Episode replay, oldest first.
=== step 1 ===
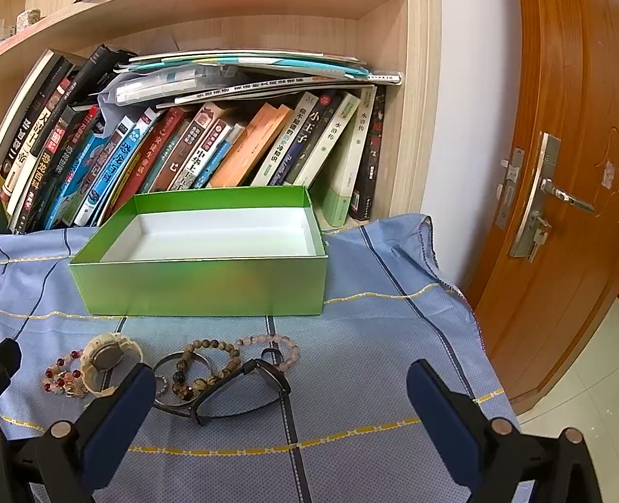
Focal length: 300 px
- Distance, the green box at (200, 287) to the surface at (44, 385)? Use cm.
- 18.9 centimetres
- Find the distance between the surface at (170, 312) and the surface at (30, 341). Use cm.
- 19.4 centimetres
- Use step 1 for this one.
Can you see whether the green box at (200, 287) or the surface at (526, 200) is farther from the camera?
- the surface at (526, 200)
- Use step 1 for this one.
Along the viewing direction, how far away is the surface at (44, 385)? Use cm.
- 17.4 centimetres
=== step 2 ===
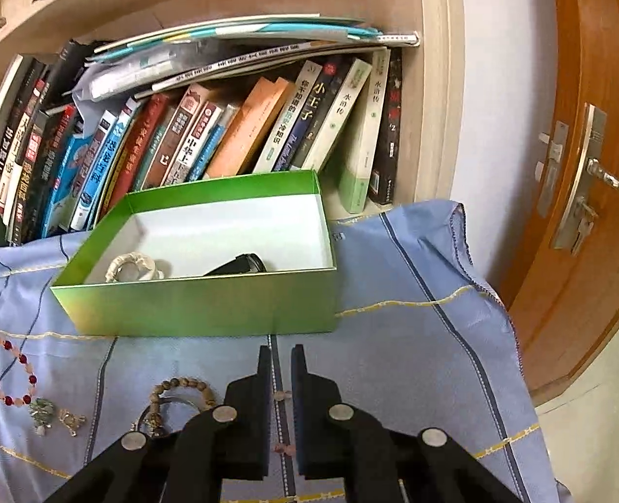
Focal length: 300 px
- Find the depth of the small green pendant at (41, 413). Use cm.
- 16.7 centimetres
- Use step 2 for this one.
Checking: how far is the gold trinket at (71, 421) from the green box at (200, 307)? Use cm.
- 17.0 centimetres
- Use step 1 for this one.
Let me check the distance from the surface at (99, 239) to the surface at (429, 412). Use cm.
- 38.6 centimetres
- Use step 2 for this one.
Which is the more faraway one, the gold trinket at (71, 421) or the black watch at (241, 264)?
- the black watch
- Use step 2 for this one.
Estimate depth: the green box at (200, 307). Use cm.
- 23.5 centimetres
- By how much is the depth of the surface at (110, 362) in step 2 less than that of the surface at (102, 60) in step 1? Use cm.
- 6.2 centimetres
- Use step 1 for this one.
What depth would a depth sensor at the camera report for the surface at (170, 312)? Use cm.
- 29.1 centimetres
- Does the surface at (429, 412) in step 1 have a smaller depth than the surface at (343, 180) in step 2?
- yes
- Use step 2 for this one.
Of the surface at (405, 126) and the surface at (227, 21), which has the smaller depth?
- the surface at (227, 21)
